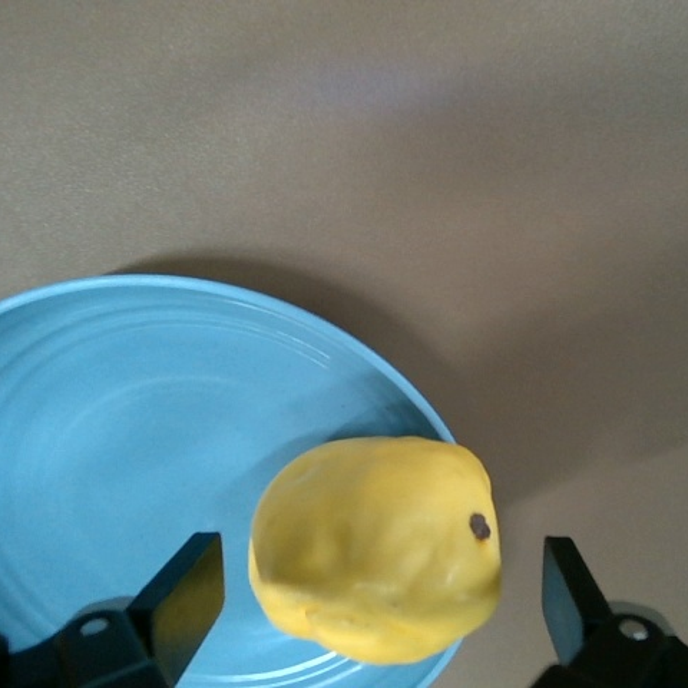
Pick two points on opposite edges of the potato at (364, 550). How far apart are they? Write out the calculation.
Actual span ≈ 7.0 cm
Edge pixels: (248, 550), (500, 550)
Span in the image = 500 − 248 = 252 px
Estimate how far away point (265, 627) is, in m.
0.219
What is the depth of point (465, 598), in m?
0.136
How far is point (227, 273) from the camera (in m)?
0.175
